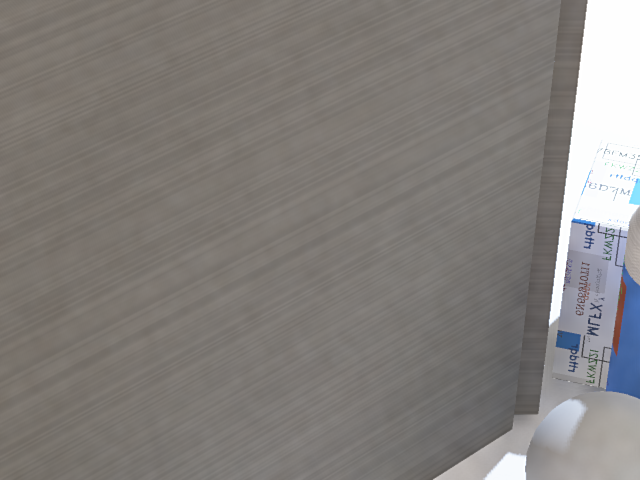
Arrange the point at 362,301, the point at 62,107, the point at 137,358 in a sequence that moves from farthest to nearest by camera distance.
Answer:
the point at 362,301 → the point at 137,358 → the point at 62,107

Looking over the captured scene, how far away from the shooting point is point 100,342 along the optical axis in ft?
2.438

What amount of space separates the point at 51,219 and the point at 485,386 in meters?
0.265

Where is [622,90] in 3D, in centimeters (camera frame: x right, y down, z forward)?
(14.3, -7.1, 117.3)

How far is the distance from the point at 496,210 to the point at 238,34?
177 mm

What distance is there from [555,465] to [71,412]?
19.9cm

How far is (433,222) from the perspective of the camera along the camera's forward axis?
2.783 feet

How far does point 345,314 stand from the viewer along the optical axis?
2.732ft

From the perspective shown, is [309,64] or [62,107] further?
[309,64]

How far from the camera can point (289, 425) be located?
0.837 meters

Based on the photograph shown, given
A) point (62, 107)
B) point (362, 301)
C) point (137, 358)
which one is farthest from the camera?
point (362, 301)

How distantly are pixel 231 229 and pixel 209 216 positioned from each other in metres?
0.013

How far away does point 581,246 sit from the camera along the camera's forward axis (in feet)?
3.090

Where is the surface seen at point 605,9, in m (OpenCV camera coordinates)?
(0.143, -0.116, 1.240)

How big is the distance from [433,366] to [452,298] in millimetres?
27

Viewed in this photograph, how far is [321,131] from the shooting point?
779mm

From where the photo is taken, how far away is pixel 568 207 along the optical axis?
108.4 cm

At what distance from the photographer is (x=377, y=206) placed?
81.9 cm

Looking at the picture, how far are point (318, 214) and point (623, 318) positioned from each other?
154 mm

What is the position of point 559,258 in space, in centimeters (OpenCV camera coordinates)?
(10.2, 0.8, 105.0)

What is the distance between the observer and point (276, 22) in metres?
0.740

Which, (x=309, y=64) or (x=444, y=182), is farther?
(x=444, y=182)
